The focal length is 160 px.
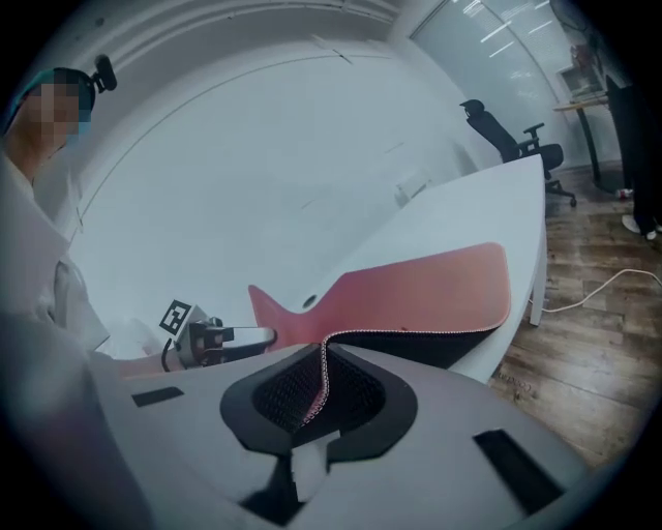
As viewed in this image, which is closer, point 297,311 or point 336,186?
point 297,311

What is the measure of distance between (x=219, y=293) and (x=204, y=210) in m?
0.402

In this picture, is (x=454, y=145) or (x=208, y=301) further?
(x=454, y=145)

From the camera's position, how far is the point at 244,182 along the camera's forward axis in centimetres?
65.5

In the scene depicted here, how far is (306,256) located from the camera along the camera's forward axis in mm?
758

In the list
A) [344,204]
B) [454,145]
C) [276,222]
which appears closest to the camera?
[276,222]

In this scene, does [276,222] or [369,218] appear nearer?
[276,222]

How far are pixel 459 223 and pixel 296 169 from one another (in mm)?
756

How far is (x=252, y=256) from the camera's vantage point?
2.244 ft

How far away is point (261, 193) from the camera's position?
682 millimetres

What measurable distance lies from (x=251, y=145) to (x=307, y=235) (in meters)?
0.577

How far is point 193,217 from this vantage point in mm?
589

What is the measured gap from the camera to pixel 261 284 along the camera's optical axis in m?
0.698

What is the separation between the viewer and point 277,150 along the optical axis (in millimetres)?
692

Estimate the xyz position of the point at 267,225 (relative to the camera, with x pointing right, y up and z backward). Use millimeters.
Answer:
(-292, 190, -698)

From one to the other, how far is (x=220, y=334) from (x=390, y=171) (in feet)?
3.805

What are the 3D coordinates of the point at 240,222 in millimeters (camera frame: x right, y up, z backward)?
(-415, 202, -660)

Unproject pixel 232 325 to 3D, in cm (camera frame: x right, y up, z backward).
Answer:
(-46.9, -29.3, -65.8)

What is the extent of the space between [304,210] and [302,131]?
0.491m

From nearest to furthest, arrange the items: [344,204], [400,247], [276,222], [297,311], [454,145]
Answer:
[400,247]
[297,311]
[276,222]
[344,204]
[454,145]

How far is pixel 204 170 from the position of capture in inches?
23.01

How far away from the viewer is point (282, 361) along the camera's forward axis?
78 millimetres

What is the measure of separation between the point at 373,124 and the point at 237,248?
3.936 feet
